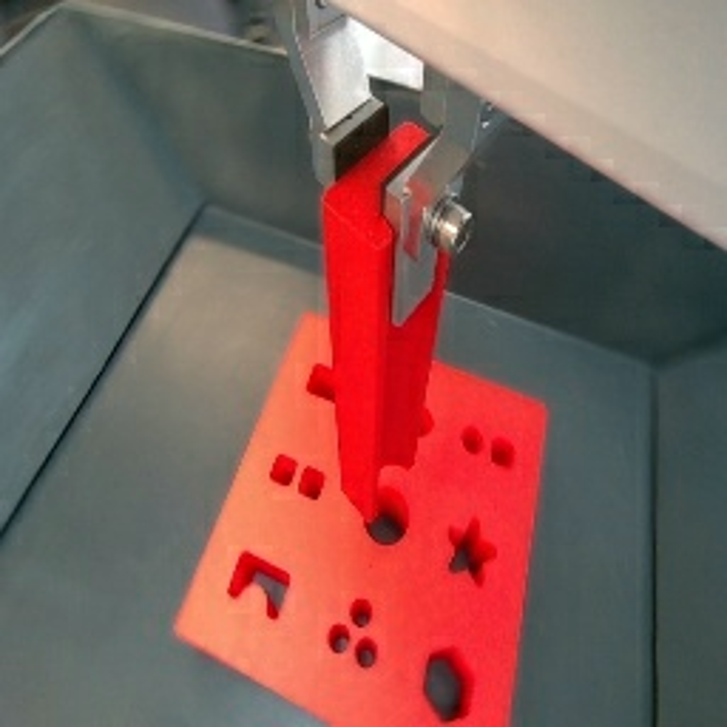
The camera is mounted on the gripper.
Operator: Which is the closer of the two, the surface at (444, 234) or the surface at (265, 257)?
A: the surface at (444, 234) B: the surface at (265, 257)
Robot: A
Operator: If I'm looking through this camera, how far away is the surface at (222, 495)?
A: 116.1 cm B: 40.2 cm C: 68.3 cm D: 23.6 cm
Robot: B
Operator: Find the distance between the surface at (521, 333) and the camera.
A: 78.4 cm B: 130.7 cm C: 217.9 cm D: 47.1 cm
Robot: D
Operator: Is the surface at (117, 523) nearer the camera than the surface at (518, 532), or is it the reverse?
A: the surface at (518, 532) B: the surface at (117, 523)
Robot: A
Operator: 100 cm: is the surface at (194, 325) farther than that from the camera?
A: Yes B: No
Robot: B
